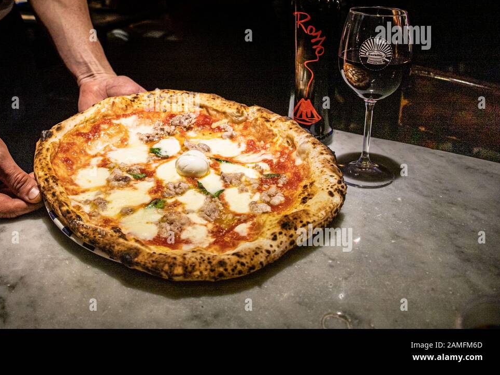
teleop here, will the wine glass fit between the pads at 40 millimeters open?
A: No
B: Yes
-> A
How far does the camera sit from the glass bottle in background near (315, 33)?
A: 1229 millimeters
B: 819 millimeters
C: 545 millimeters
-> B
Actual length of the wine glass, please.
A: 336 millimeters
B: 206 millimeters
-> B
